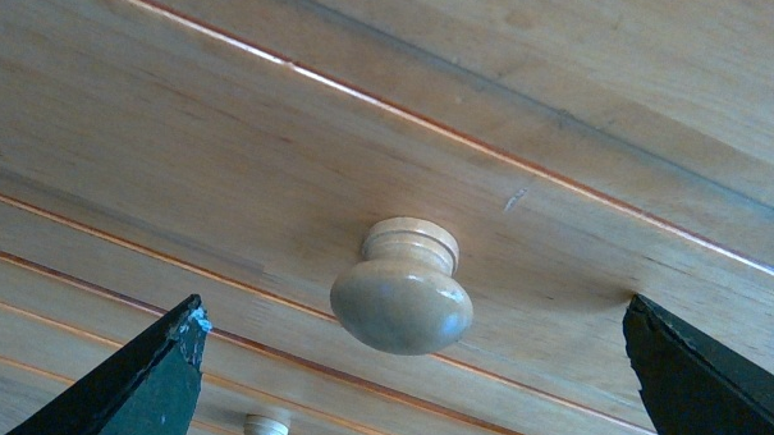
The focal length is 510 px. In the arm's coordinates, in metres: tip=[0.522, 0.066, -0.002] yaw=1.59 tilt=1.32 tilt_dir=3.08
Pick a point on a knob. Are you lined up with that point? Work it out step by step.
Knob: pixel (402, 293)
Where the gripper would land, going straight down: (405, 307)
Gap right in the picture ≈ -0.008 m
Gap up in the picture ≈ -0.008 m (as if seen from straight overhead; perspective puts the point's pixel above the landing spot)
Picture right, in the arm's axes = (cos(yaw), sin(yaw)) = (cos(1.59), sin(1.59)) = (-0.019, 1.000)
Picture up, in the arm's axes = (-sin(yaw), cos(yaw)) = (-1.000, -0.019)
Move = gap right × picture right + gap up × picture up = -0.008 × (-0.019, 1.000) + (-0.008) × (-1.000, -0.019) = (0.008, -0.008) m
Target = tip + move = (0.522, 0.066) + (0.008, -0.008) = (0.530, 0.058) m
Length of the move = √(0.008² + (-0.008)²) = 0.011 m
Lined up (within 0.02 m)? 0.011 < 0.02, so yes
